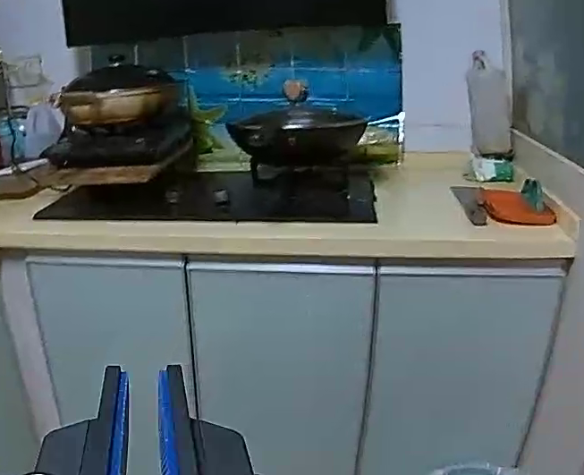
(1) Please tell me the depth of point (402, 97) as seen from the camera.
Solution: approx. 143.3 centimeters
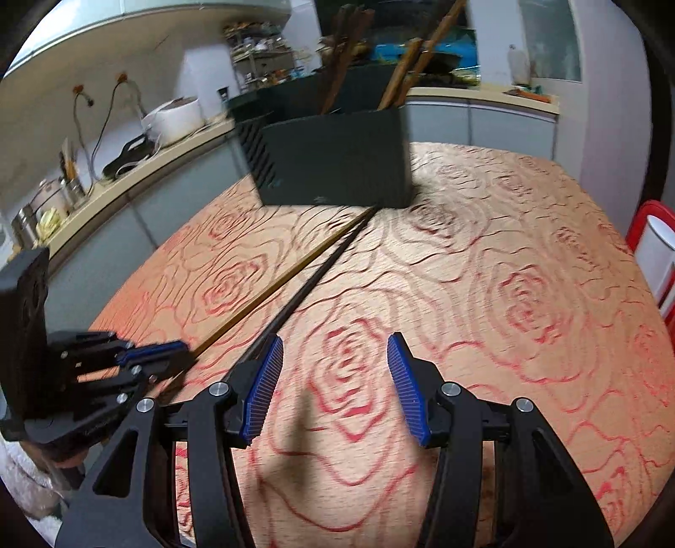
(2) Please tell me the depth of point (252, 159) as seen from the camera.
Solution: approx. 30.0 centimeters
